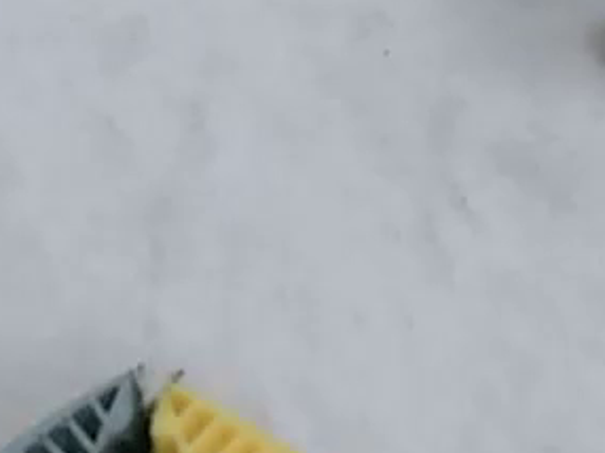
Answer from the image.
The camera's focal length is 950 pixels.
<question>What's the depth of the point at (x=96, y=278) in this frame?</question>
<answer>about 167mm</answer>
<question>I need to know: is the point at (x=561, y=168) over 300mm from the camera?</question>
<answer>no</answer>
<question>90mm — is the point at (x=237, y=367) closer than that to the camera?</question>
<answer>no</answer>
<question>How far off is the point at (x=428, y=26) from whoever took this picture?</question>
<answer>about 169mm</answer>
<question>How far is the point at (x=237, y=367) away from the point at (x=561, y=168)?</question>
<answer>about 61mm</answer>
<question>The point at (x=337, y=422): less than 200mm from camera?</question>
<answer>yes</answer>
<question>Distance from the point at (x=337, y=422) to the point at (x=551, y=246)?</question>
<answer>about 43mm</answer>
